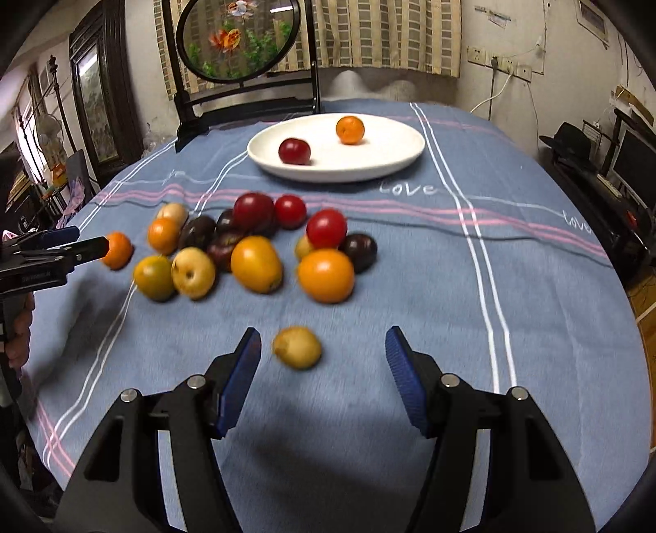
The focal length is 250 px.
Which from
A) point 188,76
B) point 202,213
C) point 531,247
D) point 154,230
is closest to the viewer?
point 531,247

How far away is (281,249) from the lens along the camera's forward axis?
0.716 feet

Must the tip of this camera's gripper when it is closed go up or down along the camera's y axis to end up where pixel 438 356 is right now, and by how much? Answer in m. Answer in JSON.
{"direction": "down", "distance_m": 0.019}

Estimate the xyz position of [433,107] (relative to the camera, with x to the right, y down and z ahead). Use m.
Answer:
(0.276, -0.406, 0.504)

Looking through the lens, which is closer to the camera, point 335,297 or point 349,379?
point 349,379

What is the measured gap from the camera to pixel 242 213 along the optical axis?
20.6cm

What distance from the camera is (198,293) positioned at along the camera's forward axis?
7.01 inches

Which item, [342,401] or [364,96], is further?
[364,96]

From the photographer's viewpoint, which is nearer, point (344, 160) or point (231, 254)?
point (231, 254)

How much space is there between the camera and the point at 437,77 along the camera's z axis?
2.590 feet

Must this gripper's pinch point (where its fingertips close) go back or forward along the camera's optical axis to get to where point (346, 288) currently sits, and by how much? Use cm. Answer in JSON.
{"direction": "forward", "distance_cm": 3.6}

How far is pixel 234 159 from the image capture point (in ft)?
1.20

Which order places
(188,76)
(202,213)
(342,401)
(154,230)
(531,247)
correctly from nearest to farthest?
1. (342,401)
2. (531,247)
3. (154,230)
4. (202,213)
5. (188,76)

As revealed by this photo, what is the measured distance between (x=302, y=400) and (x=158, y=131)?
5.874 ft

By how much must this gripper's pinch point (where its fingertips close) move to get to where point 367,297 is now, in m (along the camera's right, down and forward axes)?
(0.029, -0.015, 0.047)

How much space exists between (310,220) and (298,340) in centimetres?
8.5

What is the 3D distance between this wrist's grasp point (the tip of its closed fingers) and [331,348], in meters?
0.03

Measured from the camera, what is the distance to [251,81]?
92.7 cm

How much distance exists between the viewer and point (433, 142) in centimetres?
34.8

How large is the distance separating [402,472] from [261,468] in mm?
75

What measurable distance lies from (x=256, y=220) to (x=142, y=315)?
5.26 inches

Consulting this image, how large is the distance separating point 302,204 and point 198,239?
0.10 metres

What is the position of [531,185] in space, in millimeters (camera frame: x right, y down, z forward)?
(294, -117, 254)

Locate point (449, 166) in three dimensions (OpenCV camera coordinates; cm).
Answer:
(17.0, -13.8, 29.5)

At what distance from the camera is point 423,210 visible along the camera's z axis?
0.766 ft

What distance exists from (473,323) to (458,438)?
0.403 feet

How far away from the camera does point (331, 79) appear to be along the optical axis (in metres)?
0.91
